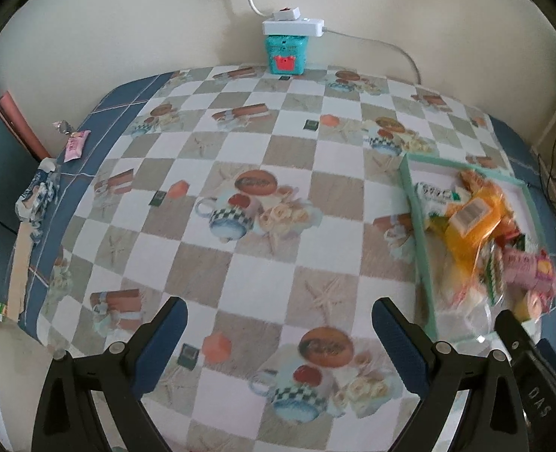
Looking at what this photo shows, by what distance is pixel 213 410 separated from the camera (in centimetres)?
16.0

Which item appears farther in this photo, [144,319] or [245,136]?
[245,136]

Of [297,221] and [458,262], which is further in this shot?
[297,221]

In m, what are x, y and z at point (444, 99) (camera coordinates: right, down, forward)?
(0.370, -0.287, 0.355)

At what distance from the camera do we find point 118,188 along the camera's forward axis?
293mm

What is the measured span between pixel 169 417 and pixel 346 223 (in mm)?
283

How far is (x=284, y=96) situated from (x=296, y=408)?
1.439 ft

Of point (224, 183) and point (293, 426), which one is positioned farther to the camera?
point (224, 183)

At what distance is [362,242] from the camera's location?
23.2 cm

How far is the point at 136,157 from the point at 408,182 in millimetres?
403

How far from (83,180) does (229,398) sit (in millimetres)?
434

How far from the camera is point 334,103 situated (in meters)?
0.345

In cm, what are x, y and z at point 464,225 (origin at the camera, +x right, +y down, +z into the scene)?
(16.8, -0.2, 15.8)

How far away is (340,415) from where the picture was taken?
153 millimetres

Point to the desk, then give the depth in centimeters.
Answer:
(242, 277), 22.3 centimeters

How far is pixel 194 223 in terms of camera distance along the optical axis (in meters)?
0.255

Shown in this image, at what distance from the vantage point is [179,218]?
0.851 feet

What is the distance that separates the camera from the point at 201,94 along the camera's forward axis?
0.388 m
